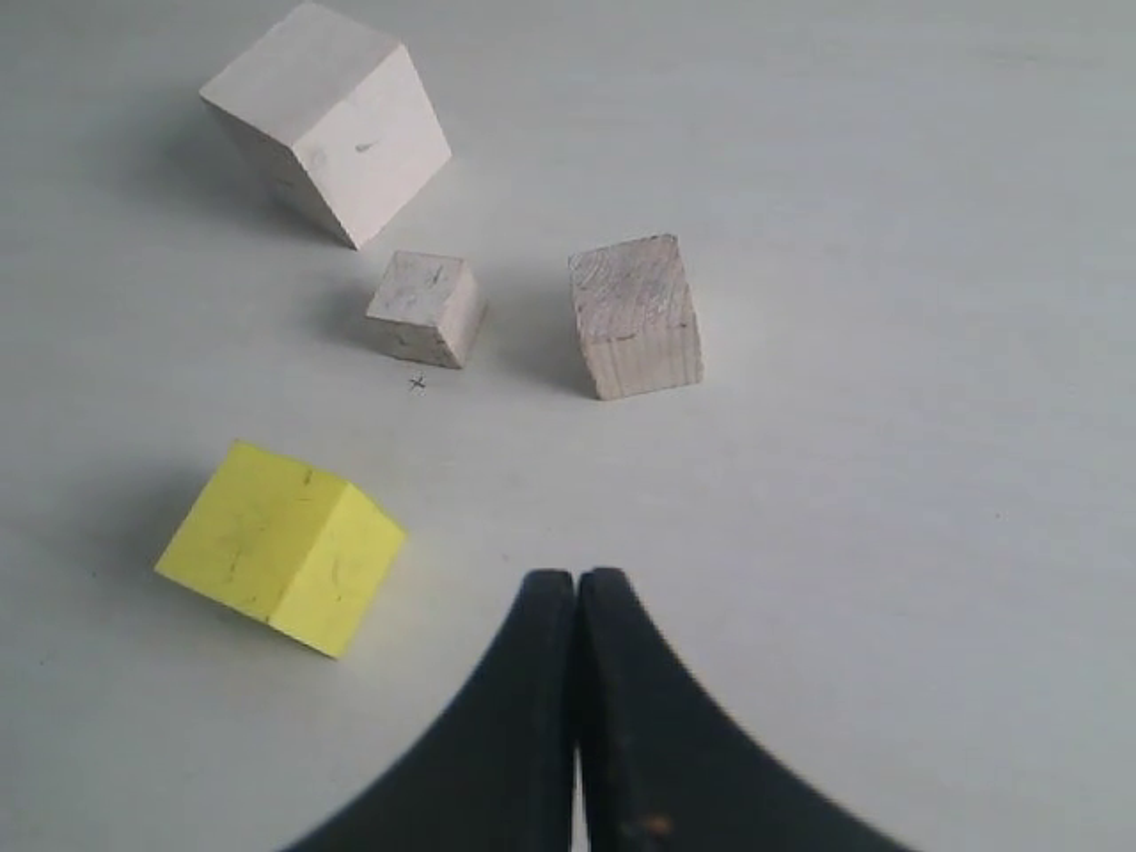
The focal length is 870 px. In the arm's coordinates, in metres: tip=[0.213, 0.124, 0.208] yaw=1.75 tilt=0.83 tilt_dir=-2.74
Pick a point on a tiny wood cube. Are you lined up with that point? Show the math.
Tiny wood cube: at (428, 306)
Spot straight below the gripper: (701, 748)
Gap right in the picture ~ -0.110 m
Gap up in the picture ~ 0.187 m
Picture right, in the arm's axes = (cos(yaw), sin(yaw)) = (cos(1.75), sin(1.75)) = (-0.178, 0.984)
Picture up, in the arm's axes = (-sin(yaw), cos(yaw)) = (-0.984, -0.178)
Move = gap right * picture right + gap up * picture up = -0.110 * (-0.178, 0.984) + 0.187 * (-0.984, -0.178) = (-0.164, -0.142) m
Goal = tip + move = (0.213, 0.124) + (-0.164, -0.142) = (0.049, -0.018) m
Length of the move = sqrt((-0.164)**2 + (-0.142)**2) = 0.217 m
Lined up (within 0.02 m)? 0.217 >= 0.02, so no
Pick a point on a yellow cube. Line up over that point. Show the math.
Yellow cube: at (281, 540)
Spot straight below the gripper: (701, 748)
Gap right in the picture ~ -0.152 m
Gap up in the picture ~ 0.072 m
Picture right, in the arm's axes = (cos(yaw), sin(yaw)) = (cos(1.75), sin(1.75)) = (-0.178, 0.984)
Picture up, in the arm's axes = (-sin(yaw), cos(yaw)) = (-0.984, -0.178)
Move = gap right * picture right + gap up * picture up = -0.152 * (-0.178, 0.984) + 0.072 * (-0.984, -0.178) = (-0.044, -0.162) m
Goal = tip + move = (0.213, 0.124) + (-0.044, -0.162) = (0.169, -0.038) m
Length of the move = sqrt((-0.044)**2 + (-0.162)**2) = 0.168 m
Lined up before moving (within 0.02 m)? 0.168 >= 0.02, so no
